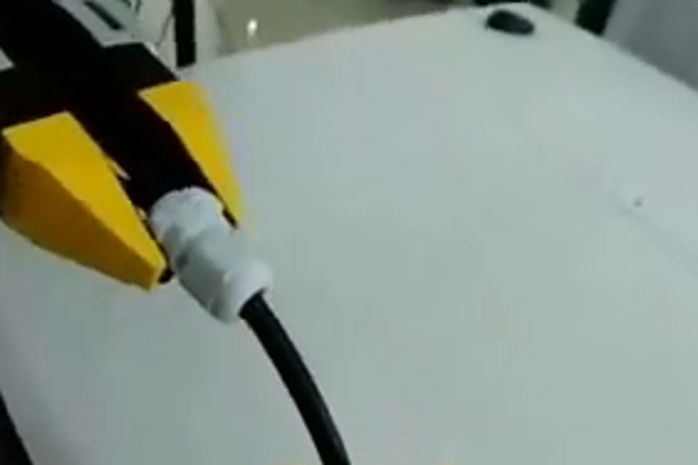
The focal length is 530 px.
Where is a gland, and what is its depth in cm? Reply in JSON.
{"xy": [206, 248], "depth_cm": 10.7}
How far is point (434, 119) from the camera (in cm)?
60.7
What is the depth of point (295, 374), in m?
0.109
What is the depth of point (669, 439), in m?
0.313
